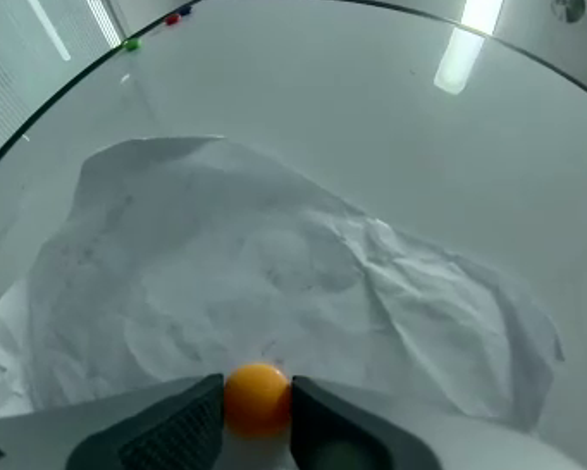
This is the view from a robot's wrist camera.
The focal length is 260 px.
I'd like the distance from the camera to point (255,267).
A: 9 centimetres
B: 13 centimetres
B: 13 centimetres

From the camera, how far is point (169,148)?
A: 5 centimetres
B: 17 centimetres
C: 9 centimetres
B: 17 centimetres

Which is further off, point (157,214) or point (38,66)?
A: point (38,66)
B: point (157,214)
A: point (38,66)

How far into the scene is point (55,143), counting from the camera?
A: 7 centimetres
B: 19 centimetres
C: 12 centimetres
B: 19 centimetres

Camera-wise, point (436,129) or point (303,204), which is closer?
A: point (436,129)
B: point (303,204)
B: point (303,204)

